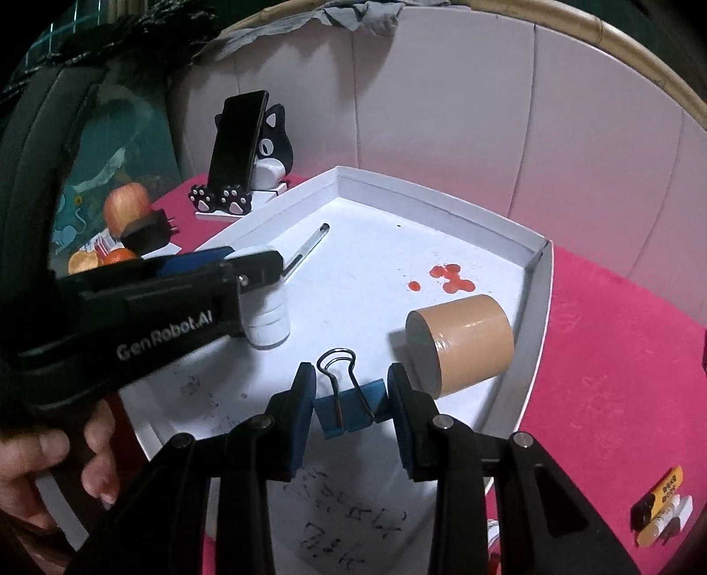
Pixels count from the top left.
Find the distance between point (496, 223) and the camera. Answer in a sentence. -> The z-distance from the camera to point (496, 223) is 22.8 centimetres.
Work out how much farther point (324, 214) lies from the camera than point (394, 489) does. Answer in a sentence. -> The additional distance from the camera to point (324, 214), beyond point (394, 489), is 17.8 centimetres.
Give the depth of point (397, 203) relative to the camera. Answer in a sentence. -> The distance from the camera to point (397, 203) is 28.3 centimetres.
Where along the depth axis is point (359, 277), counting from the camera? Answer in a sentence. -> Looking through the camera, point (359, 277) is about 22.5 centimetres away.
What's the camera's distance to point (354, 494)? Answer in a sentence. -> From the lens, point (354, 494) is about 11.8 centimetres away.
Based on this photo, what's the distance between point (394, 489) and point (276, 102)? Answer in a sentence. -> The actual distance between point (394, 489) and point (276, 102) is close to 43.1 centimetres.
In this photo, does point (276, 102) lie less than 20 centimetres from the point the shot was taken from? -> No
